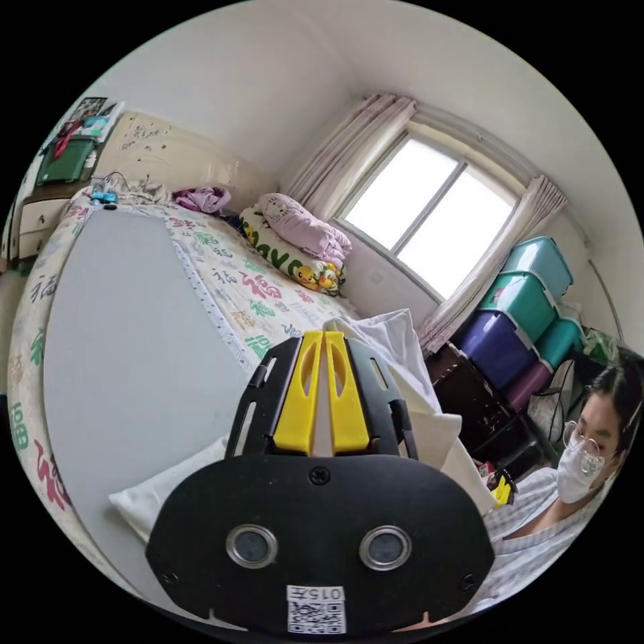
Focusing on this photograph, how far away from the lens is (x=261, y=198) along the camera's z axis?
1.29m

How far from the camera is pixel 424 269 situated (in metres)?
1.61

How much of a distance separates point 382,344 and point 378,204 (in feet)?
6.05

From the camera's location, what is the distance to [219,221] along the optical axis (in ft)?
4.21

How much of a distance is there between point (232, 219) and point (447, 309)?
1980 millimetres

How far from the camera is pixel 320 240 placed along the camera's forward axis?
44.77 inches

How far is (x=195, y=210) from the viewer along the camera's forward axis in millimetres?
1135

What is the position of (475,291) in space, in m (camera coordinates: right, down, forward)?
(1.150, -0.272, 1.148)

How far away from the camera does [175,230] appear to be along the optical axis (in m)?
0.75

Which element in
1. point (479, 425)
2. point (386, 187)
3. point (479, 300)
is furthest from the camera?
point (386, 187)

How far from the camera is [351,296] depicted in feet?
5.68

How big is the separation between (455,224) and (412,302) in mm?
951

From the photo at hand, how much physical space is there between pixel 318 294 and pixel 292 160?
1852mm

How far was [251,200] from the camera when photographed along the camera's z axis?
1723 millimetres

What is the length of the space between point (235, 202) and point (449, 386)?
243.4 cm

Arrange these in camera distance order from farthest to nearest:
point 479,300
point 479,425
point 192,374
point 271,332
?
1. point 479,300
2. point 479,425
3. point 271,332
4. point 192,374

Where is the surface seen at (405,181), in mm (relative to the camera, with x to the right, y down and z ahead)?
(858, -1541, 1526)

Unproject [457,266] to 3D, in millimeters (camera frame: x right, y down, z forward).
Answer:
(1259, -573, 1471)

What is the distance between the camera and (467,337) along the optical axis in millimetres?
1082

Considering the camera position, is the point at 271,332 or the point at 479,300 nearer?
the point at 271,332

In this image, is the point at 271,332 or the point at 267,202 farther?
the point at 267,202

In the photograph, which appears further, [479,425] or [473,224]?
[473,224]

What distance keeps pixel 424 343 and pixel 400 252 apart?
91.4cm
